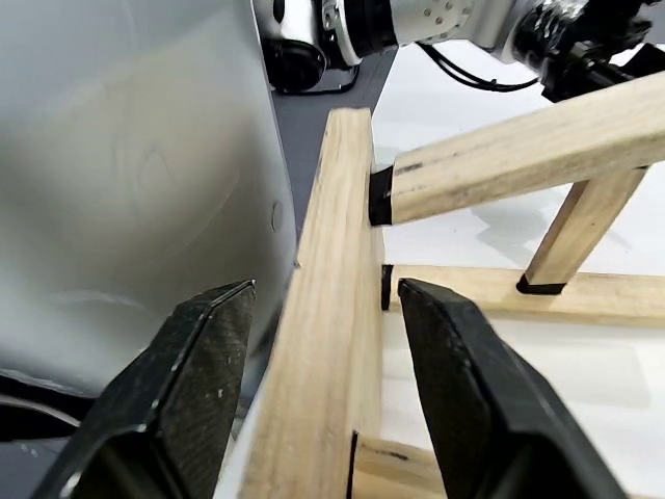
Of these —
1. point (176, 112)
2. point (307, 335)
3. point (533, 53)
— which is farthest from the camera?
point (533, 53)

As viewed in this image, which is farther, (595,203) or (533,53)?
(533,53)

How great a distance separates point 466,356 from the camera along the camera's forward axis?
61mm

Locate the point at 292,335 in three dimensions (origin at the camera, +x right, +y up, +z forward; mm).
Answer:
(-10, -18, 87)

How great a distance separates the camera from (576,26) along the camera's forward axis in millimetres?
219

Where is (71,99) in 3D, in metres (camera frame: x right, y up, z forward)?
(-0.084, 0.056, 0.103)

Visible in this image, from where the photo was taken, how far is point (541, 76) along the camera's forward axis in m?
0.25

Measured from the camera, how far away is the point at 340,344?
8.5cm

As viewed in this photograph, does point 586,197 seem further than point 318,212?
Yes

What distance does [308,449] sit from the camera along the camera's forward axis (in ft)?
0.23

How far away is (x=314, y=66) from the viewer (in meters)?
0.27

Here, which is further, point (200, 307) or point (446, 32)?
point (446, 32)

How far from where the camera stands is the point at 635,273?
0.25m

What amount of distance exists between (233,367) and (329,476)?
0.110 feet

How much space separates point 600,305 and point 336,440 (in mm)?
240

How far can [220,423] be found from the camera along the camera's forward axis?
72 mm

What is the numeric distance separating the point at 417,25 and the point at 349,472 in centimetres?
32.2

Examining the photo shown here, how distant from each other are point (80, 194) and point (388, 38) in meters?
0.28

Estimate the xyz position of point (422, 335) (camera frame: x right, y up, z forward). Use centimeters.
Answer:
(2.4, -1.7, 8.1)

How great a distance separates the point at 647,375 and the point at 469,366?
0.803ft

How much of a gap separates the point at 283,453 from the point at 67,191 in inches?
4.35

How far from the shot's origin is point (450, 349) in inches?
2.56

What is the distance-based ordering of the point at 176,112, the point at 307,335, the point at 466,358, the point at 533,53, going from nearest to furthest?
the point at 466,358 < the point at 307,335 < the point at 176,112 < the point at 533,53
